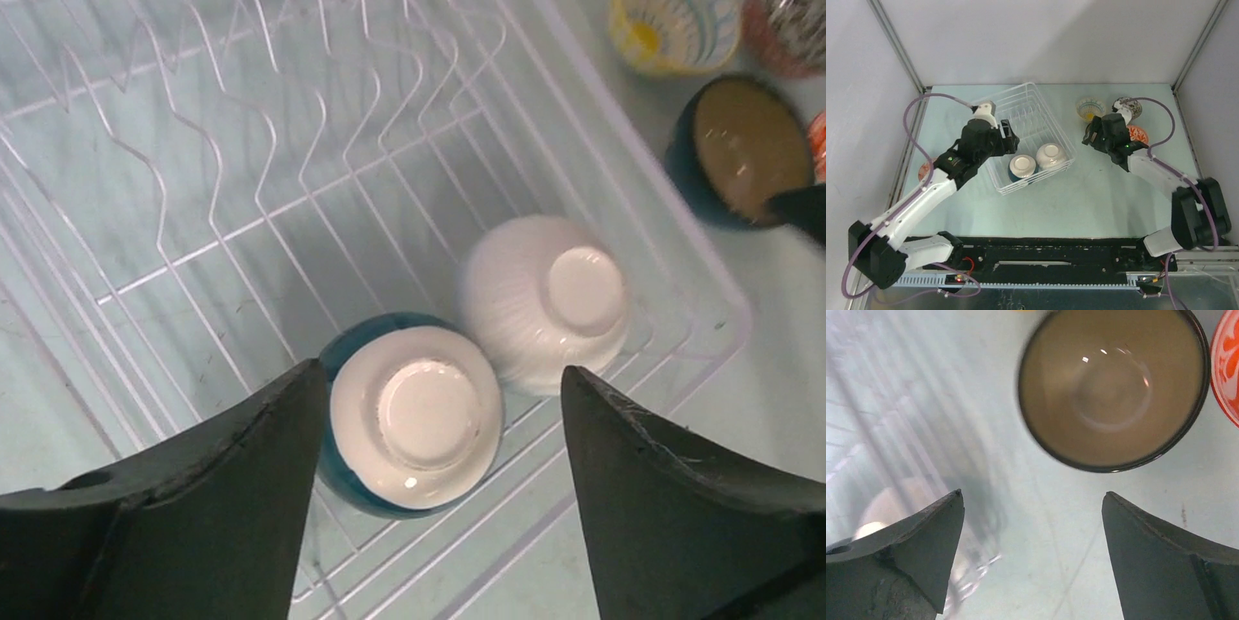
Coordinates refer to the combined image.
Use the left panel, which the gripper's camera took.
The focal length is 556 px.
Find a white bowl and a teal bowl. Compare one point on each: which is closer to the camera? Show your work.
White bowl: at (548, 300), depth ≈ 30.7 cm
Teal bowl: at (411, 414), depth ≈ 27.0 cm
Comparison: 27.0 < 30.7
Closer to the camera: teal bowl
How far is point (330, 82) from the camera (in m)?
0.380
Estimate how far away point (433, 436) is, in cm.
27.2
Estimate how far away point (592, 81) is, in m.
0.316
